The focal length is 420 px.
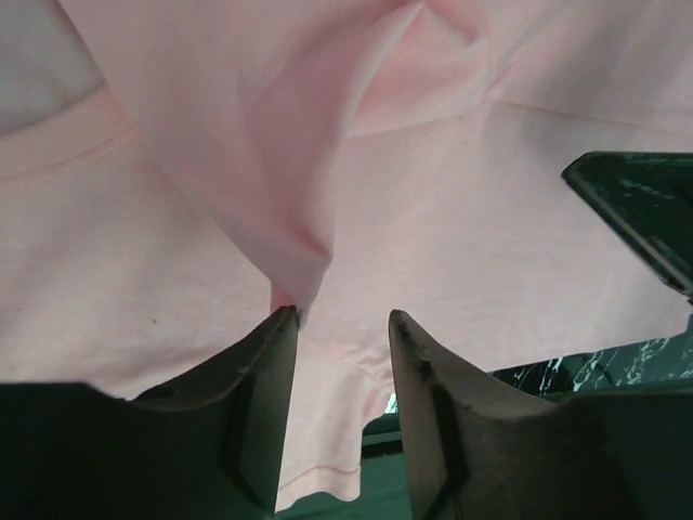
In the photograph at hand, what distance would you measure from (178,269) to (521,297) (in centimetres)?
24.0

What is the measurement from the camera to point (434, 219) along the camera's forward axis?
239 mm

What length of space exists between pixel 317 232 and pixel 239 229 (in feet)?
0.11

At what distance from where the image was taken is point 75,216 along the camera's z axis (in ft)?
0.52

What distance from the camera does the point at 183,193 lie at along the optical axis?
0.563ft

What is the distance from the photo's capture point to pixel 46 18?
0.13m

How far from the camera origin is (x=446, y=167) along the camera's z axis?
22.7 centimetres

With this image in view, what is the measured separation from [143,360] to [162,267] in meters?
0.05

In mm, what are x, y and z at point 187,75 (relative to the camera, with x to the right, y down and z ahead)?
(-58, -68, 151)

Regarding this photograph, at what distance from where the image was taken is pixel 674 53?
0.26m

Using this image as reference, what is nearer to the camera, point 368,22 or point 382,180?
point 368,22

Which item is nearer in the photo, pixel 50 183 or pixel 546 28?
pixel 50 183

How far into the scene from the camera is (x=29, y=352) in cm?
17.1

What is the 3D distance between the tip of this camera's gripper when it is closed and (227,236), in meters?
0.06

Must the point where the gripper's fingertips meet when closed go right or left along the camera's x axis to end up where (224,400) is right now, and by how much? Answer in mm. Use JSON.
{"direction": "left", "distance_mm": 18}

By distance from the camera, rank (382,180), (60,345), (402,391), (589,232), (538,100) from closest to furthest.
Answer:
1. (402,391)
2. (60,345)
3. (382,180)
4. (538,100)
5. (589,232)

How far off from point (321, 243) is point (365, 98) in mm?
65

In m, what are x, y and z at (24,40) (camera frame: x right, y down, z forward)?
(-0.102, -0.070, 0.131)

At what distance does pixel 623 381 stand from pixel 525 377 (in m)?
0.19

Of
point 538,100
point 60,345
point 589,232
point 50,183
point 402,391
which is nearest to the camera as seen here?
point 402,391

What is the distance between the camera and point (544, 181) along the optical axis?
26.4 cm

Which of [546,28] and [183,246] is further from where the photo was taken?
[546,28]

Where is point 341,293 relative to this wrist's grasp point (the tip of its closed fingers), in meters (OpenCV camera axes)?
(-0.002, -0.003, 0.084)

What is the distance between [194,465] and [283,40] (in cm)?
15.5

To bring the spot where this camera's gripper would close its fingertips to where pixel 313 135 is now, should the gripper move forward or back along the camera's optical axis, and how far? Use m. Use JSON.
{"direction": "forward", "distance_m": 0.025}

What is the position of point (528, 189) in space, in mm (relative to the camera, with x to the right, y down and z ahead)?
(113, -47, 262)

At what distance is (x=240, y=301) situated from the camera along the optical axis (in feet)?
0.68
